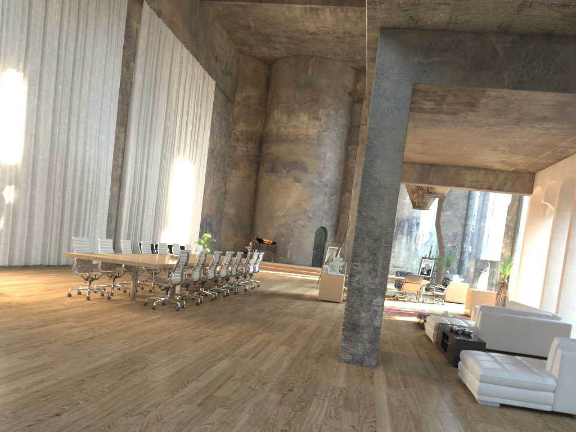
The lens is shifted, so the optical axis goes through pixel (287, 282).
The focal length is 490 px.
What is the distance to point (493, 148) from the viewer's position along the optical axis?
10.5 meters

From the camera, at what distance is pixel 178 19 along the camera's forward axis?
19092mm

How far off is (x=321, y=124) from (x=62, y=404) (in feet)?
83.3

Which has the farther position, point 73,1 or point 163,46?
point 163,46

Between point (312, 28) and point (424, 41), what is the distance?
20005 mm

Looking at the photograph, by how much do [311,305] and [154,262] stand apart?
4.43 m

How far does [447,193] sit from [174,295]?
42.0 ft

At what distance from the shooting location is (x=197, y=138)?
22.2 meters

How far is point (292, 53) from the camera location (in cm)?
2643

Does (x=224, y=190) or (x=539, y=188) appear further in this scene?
(x=224, y=190)

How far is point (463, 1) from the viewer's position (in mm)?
4830

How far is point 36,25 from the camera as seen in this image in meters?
11.4

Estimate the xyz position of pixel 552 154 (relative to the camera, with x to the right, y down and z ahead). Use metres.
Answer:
(5.59, -2.70, 10.45)

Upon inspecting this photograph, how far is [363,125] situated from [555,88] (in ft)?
49.9

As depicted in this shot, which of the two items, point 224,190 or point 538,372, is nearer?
point 538,372

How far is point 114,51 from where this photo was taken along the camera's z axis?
578 inches

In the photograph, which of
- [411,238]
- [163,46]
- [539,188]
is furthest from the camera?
[411,238]

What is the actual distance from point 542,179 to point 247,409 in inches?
431

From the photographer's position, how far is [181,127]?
66.5ft

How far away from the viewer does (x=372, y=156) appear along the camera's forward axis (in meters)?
5.67

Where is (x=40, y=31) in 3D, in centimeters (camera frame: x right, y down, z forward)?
(-578, -588, 1155)

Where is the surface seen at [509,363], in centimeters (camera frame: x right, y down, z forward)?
(224, 81, 500)

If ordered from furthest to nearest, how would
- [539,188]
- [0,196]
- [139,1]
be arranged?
[139,1] > [539,188] > [0,196]
